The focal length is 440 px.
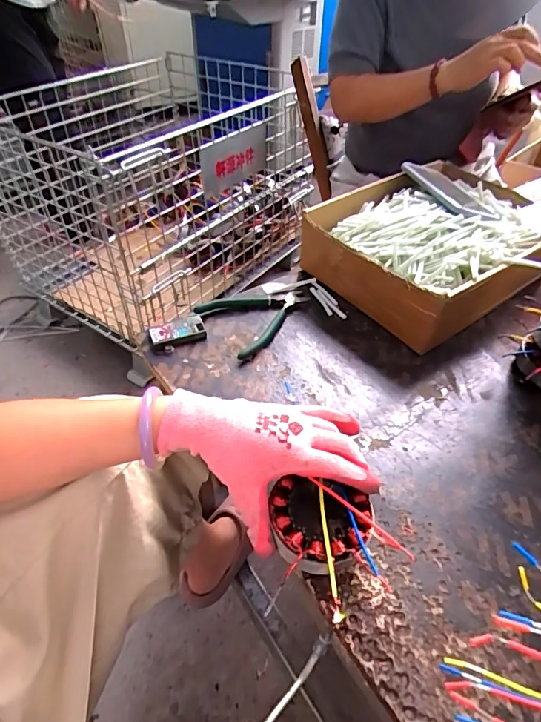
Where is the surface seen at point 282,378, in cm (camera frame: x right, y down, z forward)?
(1.4, 2.0, 51.1)

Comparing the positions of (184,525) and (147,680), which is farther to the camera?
(147,680)

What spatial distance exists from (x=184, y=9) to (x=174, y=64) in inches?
16.99

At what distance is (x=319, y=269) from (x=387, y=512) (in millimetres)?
371

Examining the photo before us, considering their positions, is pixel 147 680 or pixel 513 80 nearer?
pixel 147 680

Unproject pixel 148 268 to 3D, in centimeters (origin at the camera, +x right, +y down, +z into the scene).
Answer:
(-28.4, -21.5, 102.6)

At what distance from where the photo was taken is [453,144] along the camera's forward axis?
903 mm

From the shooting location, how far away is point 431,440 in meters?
0.459

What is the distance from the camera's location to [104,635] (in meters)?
0.433

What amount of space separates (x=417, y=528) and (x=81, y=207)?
1108 mm

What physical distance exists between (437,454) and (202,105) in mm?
1573

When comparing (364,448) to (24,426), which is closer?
(24,426)

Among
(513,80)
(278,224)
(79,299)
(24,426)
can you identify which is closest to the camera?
(24,426)

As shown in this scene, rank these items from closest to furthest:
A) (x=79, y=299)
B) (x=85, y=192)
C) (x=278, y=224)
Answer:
(x=85, y=192), (x=79, y=299), (x=278, y=224)

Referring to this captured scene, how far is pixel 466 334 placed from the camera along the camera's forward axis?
22.59 inches

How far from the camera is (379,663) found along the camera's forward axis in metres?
0.320

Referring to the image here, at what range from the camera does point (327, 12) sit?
159.7 cm

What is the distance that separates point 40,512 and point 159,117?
1.830 meters

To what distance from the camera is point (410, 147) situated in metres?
0.910

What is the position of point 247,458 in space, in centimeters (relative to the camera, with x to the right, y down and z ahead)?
(-1.8, 7.7, 34.9)

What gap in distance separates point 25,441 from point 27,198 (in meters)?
1.044

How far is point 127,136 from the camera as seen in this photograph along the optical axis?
1761mm

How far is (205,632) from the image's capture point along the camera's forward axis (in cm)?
81.8
